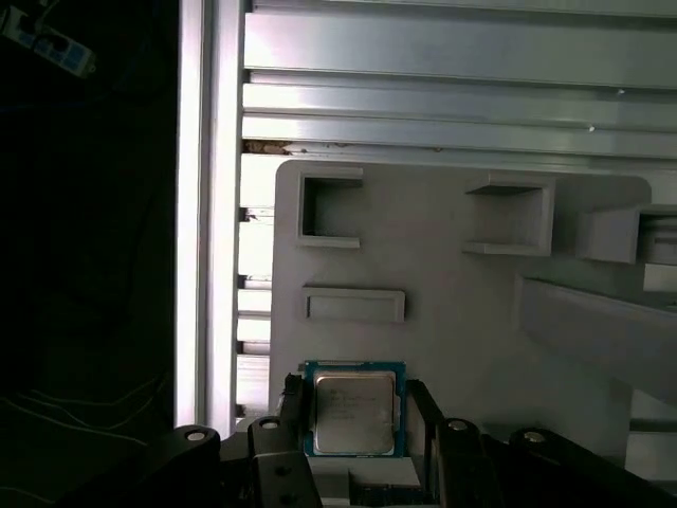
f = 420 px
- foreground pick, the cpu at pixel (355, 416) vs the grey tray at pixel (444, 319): the cpu
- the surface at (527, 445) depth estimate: 10.3cm
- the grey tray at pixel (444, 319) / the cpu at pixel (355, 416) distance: 10.8cm
